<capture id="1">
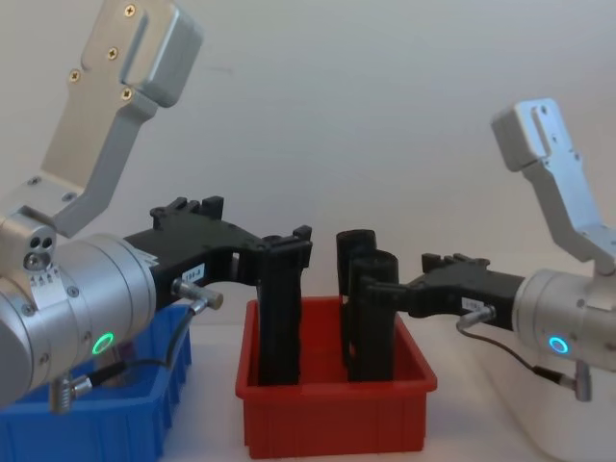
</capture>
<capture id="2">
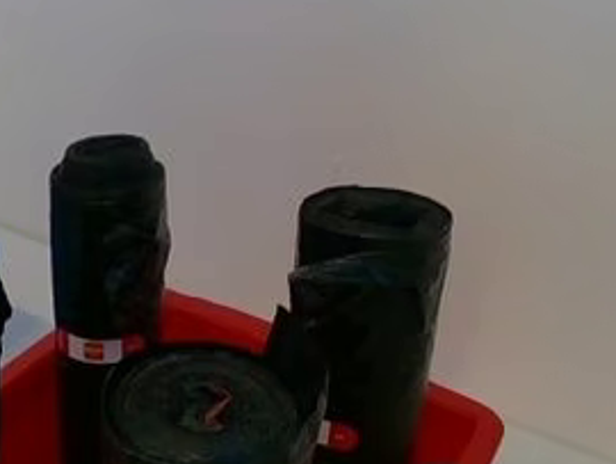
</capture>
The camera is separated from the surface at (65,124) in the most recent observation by 52.1 centimeters.
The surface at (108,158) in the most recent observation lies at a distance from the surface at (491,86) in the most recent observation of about 18.3 centimeters.
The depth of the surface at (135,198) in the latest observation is 29.9 centimeters.
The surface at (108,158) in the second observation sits 29.9 centimeters from the camera.
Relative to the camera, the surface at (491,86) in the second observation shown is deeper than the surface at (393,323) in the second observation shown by 13.0 centimeters.
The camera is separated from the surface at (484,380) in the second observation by 46.1 centimeters.
